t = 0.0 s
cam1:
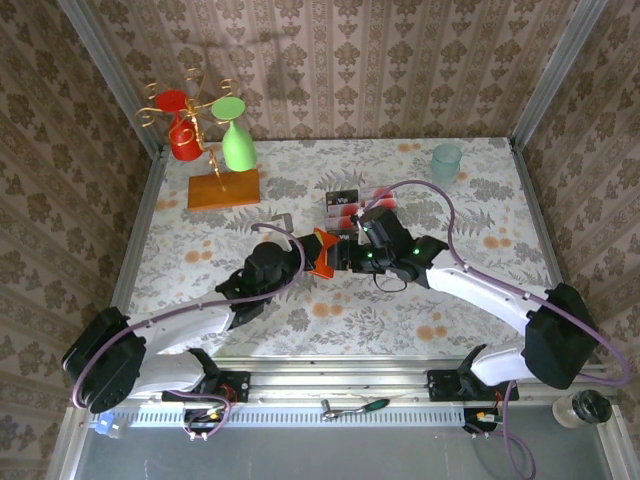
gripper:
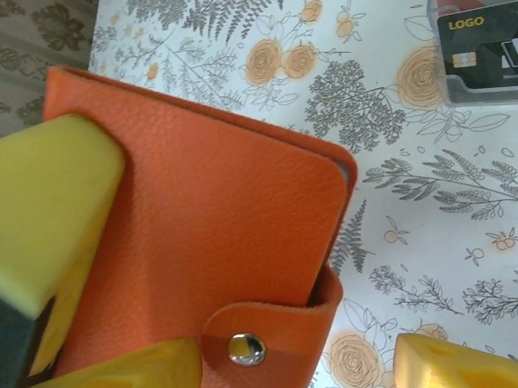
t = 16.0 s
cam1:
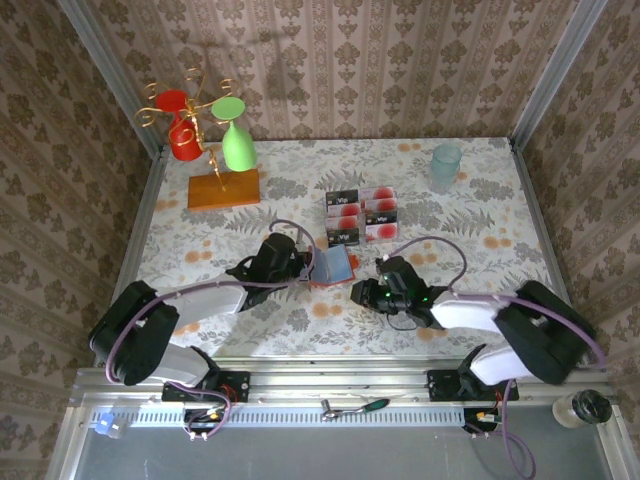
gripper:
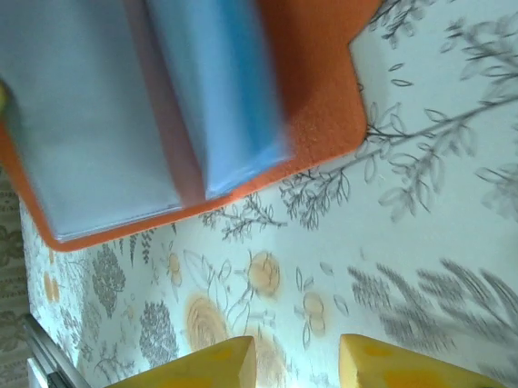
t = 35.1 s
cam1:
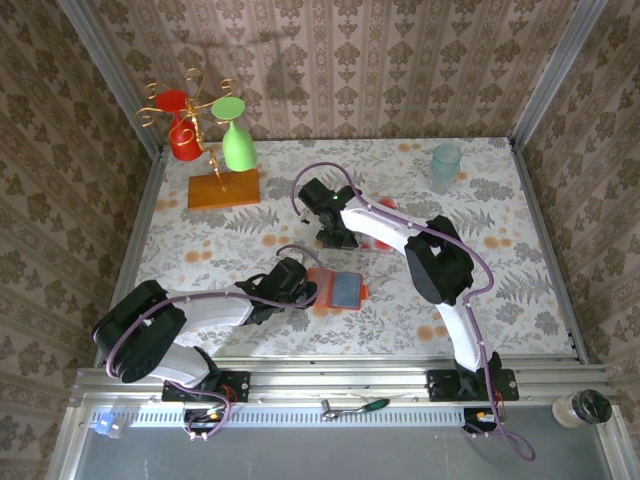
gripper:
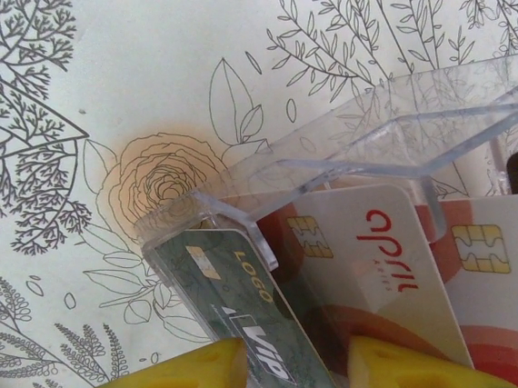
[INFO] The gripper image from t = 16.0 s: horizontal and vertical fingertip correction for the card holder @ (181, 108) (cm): left: 4.4, then up: 5.2
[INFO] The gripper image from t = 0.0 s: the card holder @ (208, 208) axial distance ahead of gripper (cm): 0.8
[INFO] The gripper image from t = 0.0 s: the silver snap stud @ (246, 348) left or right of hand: left
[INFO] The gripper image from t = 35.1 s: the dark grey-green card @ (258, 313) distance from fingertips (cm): 2.1
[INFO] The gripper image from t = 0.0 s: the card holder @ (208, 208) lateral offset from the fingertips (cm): left: 2.1
